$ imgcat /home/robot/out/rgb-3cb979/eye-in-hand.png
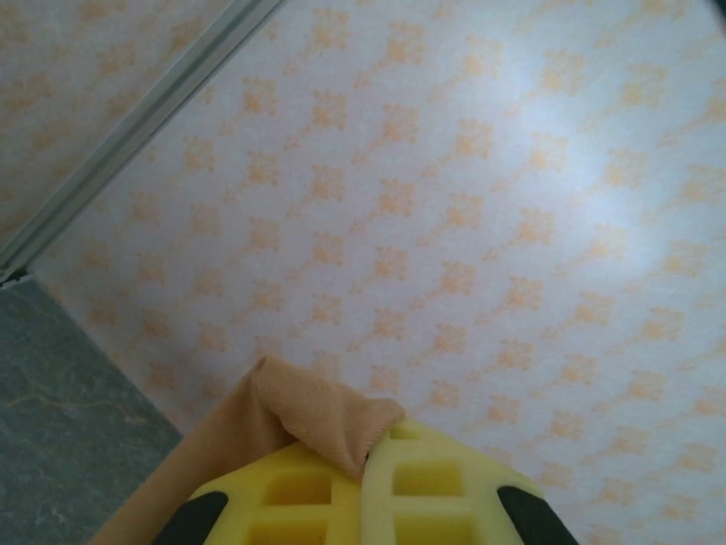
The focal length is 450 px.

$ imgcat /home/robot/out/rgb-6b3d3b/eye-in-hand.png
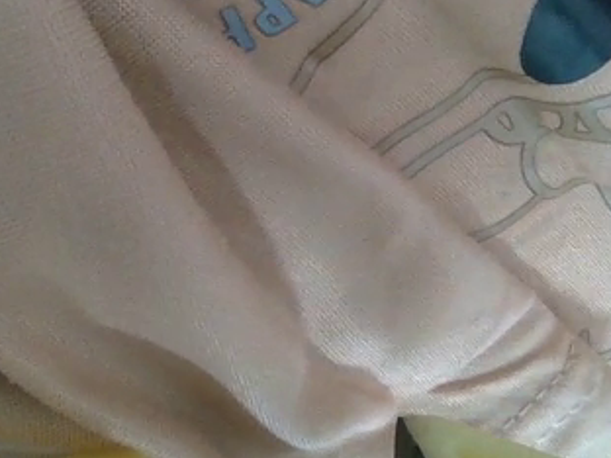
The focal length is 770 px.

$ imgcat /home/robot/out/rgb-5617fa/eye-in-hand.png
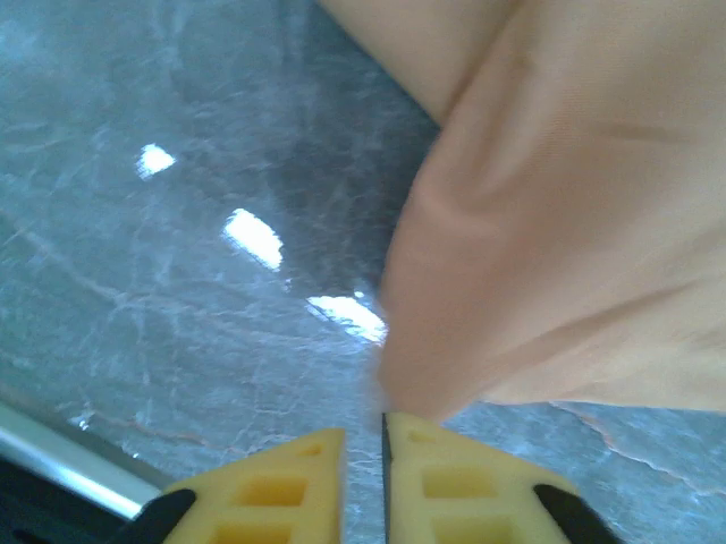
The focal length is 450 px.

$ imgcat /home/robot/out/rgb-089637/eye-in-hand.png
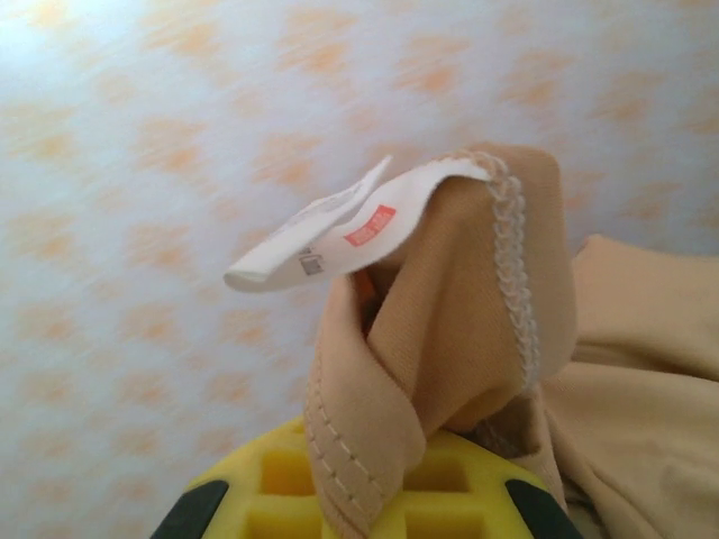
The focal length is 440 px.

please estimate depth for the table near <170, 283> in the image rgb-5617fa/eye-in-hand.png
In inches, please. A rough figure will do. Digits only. 5
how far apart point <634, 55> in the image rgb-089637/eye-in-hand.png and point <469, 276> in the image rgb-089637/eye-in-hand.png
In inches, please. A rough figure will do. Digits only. 16
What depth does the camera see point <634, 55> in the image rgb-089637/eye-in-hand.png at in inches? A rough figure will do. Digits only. 14
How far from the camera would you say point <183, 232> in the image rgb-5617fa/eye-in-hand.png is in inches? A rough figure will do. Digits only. 5
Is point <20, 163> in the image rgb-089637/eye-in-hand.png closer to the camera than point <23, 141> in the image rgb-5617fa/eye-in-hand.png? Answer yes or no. No.
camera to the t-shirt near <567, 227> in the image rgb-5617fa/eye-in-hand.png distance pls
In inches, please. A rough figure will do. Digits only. 4
